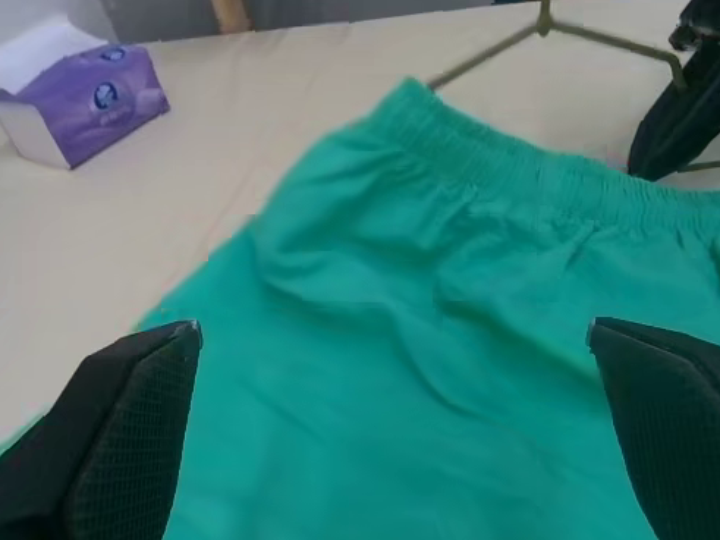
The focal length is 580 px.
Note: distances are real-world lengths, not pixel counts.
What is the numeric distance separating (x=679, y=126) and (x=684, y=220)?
45 millimetres

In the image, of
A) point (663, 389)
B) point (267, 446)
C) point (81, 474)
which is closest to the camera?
point (81, 474)

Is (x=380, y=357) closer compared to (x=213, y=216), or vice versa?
(x=380, y=357)

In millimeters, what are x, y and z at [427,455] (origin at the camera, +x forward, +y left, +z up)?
(203, -24, -66)

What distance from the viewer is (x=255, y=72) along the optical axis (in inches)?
23.86

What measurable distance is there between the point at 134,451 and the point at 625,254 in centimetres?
24.0

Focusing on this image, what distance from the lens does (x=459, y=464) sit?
0.199 meters

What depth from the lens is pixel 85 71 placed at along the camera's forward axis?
1.626 feet

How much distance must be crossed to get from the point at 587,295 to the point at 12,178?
49.0cm

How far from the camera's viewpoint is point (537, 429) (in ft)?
0.678

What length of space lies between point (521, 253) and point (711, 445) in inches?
7.90

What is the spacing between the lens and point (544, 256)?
26.3 cm

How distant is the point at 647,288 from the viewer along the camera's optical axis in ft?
0.799

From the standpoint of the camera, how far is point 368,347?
0.241m

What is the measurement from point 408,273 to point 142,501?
20.0cm

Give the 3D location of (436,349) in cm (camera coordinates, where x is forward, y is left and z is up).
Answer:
(23.4, -3.1, -3.3)

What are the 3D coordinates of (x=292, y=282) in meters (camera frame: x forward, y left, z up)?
(0.259, 0.030, -0.006)

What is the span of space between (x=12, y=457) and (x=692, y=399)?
8.3cm

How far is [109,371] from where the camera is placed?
0.247 feet

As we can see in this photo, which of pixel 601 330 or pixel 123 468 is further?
pixel 601 330

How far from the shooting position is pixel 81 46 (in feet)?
1.751

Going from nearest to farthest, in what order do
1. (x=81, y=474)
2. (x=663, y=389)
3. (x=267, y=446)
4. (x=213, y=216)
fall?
(x=81, y=474) < (x=663, y=389) < (x=267, y=446) < (x=213, y=216)

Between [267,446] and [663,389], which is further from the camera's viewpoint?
[267,446]
